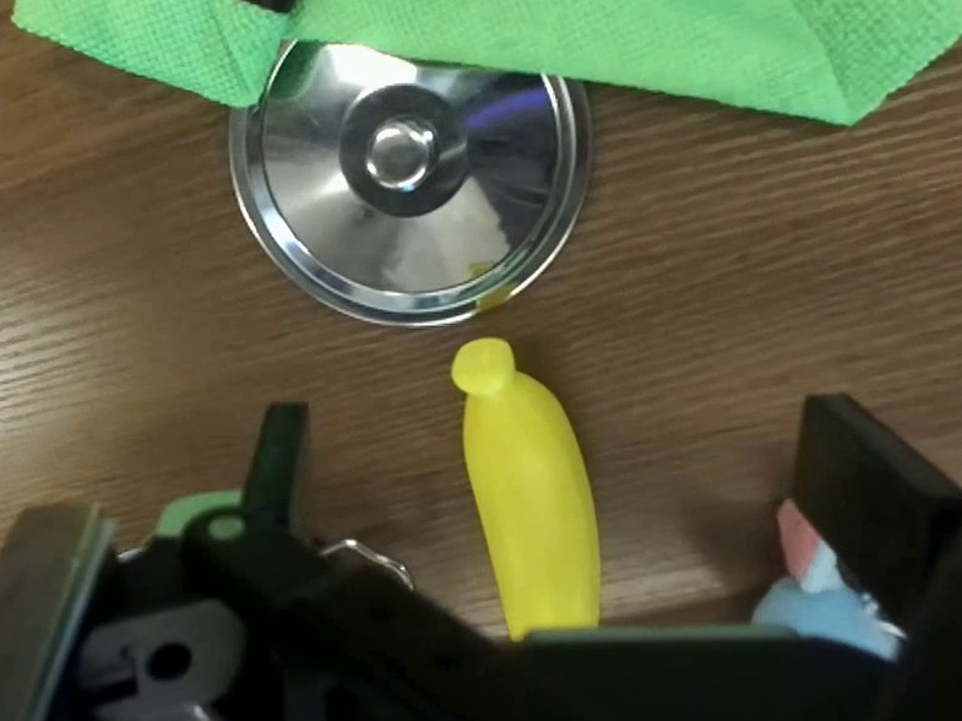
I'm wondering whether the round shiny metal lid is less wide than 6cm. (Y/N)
N.
